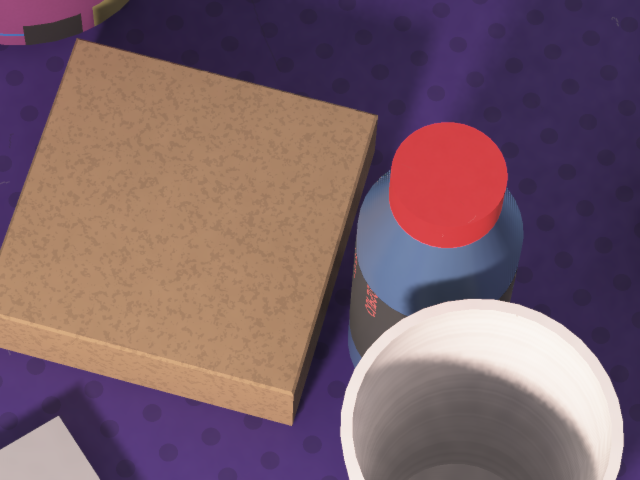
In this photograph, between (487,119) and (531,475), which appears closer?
(531,475)

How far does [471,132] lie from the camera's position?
2.257ft

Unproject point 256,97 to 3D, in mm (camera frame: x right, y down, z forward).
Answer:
(-19, -42, 787)

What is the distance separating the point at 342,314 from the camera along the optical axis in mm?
787

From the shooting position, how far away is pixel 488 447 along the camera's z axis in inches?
29.60

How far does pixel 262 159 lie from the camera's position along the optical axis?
77.9 centimetres

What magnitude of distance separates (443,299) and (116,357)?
10.9cm

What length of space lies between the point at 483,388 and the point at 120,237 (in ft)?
0.388

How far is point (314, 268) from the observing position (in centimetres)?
76.5

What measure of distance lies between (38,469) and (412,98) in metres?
0.166

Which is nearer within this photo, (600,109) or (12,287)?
(12,287)

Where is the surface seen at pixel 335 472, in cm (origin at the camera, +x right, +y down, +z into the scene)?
(0.4, 6.7, 76.6)

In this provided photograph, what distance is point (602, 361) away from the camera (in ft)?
2.567

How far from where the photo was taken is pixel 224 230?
76.9cm

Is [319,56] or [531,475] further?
[319,56]

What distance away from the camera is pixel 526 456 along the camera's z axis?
29.24 inches

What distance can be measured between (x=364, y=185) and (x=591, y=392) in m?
0.142

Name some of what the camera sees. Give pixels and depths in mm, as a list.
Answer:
- box [183,230]: 769 mm
